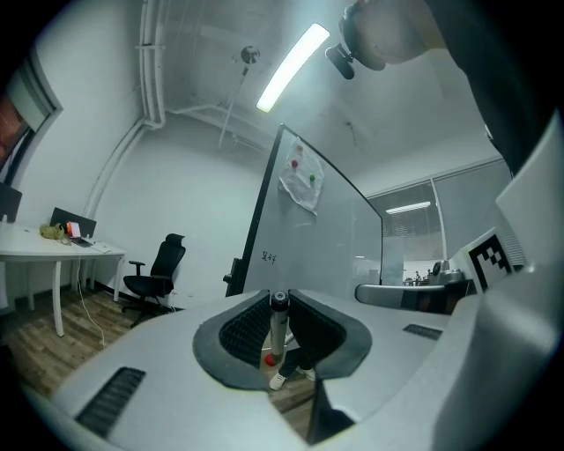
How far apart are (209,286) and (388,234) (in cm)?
273.4

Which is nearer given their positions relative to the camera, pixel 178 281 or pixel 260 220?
pixel 260 220

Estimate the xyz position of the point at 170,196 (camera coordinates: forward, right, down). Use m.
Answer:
(1.654, -1.674, -0.443)

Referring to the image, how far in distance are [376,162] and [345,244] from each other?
222.4cm

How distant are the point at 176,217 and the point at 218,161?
3.947 feet

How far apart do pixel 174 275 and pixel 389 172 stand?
143.17 inches

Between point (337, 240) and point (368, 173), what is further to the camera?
point (368, 173)

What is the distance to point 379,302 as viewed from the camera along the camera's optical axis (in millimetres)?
116

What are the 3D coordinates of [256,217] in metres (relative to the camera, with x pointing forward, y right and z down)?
(0.379, -0.070, -0.026)

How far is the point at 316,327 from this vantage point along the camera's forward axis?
0.067 m

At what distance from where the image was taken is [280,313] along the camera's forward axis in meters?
0.096

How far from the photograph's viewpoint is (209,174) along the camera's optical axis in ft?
6.665

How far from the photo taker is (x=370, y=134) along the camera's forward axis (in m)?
1.922

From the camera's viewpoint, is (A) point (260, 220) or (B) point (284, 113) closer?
(A) point (260, 220)

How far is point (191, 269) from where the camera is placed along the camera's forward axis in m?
1.715

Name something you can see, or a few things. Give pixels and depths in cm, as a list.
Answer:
- whiteboard (326, 237): 54.9 cm
- marker (278, 328): 9.9 cm

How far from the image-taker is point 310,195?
519 millimetres

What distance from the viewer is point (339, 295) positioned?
573 mm
